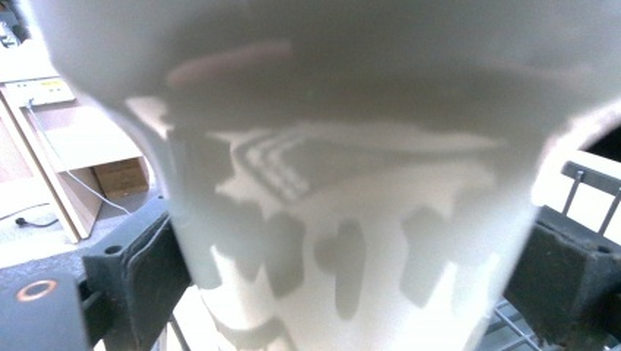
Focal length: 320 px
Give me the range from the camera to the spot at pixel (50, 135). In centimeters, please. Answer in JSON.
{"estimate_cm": 114.8}
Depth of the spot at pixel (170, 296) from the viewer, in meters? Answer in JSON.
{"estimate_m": 0.077}
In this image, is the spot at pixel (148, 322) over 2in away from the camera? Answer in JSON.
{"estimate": true}
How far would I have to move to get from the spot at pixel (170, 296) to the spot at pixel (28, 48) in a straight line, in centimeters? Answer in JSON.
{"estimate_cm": 147.4}
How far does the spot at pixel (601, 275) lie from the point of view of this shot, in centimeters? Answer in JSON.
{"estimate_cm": 6.1}
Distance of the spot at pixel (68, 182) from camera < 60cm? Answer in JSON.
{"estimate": false}
